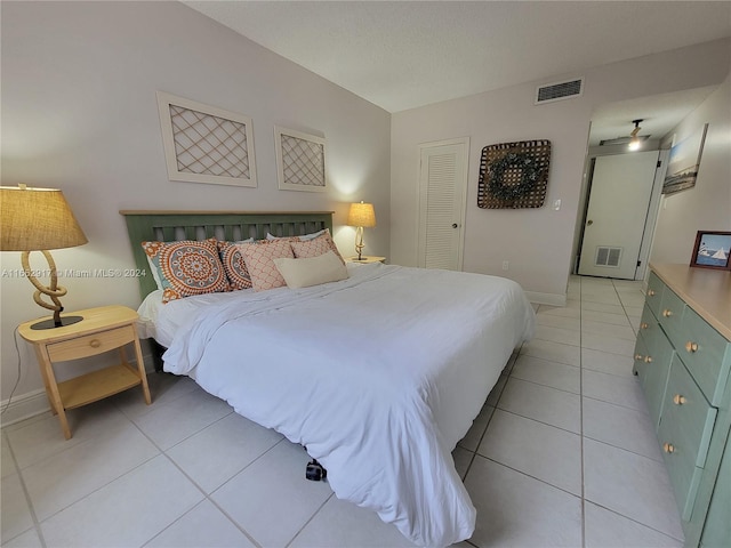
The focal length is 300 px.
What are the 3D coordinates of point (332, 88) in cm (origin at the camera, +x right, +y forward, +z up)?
(-37, 331, 208)

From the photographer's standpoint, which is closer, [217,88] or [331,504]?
[331,504]

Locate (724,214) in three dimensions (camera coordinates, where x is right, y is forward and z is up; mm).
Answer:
(2794, 2297, 466)

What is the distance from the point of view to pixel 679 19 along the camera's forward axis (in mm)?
2244

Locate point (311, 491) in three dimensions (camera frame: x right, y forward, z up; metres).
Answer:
(-0.23, 1.26, -0.93)

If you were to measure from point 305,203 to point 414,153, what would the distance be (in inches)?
77.4

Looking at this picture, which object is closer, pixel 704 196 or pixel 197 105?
pixel 197 105

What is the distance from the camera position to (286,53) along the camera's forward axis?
271cm

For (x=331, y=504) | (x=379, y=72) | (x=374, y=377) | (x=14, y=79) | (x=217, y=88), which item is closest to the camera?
(x=374, y=377)

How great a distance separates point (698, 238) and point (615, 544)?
1795 millimetres

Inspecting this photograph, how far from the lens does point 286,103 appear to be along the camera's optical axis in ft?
9.33

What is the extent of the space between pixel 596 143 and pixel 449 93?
9.61 ft

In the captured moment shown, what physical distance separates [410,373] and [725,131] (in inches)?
136

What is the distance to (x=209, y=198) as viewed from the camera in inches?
93.7

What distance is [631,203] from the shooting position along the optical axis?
4609 millimetres

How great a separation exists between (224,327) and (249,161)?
169cm

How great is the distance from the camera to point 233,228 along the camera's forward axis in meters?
2.54

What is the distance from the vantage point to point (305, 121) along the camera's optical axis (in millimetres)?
3059

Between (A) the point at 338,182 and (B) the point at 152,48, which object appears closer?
(B) the point at 152,48

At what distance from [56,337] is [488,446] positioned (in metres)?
2.19

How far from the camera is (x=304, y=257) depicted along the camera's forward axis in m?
2.38

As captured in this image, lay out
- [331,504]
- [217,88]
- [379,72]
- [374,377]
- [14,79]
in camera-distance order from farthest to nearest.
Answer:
[379,72], [217,88], [14,79], [331,504], [374,377]

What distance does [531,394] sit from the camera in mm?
1901
